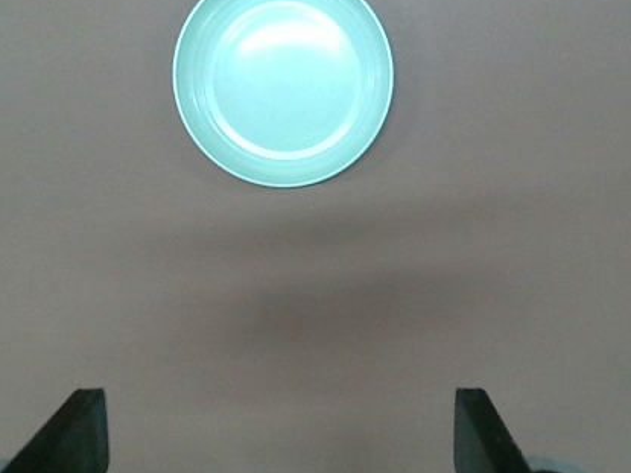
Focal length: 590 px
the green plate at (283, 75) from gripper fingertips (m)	0.410
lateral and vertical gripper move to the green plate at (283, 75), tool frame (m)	left by 0.023 and up by 0.123
